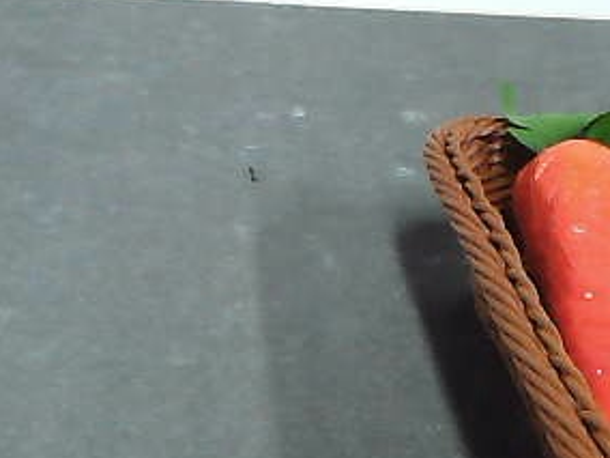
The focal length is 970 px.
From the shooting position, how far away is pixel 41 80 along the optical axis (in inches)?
22.03

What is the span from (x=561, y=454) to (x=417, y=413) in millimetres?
103

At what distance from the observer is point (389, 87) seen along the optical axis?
599mm

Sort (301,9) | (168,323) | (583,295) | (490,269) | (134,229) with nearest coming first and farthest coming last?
1. (490,269)
2. (583,295)
3. (168,323)
4. (134,229)
5. (301,9)

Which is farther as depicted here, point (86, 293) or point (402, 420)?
point (86, 293)

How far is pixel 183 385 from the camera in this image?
1.089 ft

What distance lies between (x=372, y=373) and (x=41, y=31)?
0.391 meters

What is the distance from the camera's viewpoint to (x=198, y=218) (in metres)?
0.435

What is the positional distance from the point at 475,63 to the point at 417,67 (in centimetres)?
4.3

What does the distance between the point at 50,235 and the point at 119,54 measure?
9.01 inches

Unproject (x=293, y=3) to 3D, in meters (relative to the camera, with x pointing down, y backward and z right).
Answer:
(-0.165, -0.726, -0.009)

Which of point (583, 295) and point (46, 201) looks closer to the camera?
point (583, 295)

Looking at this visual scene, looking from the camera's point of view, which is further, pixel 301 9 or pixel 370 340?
pixel 301 9

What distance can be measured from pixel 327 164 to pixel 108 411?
21.6cm

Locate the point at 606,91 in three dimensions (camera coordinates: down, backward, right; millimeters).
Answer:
(-84, -623, 186)

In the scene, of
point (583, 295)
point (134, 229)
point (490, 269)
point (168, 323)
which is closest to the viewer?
point (490, 269)

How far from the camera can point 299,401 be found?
33.1 cm

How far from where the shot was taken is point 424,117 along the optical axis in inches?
22.14

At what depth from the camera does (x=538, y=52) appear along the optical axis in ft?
2.217

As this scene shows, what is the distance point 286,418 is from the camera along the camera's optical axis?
0.322m

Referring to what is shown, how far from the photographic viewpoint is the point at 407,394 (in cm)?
34.0

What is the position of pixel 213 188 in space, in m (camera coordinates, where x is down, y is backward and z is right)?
(-0.019, -0.462, -0.043)

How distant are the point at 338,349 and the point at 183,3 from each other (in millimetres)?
420
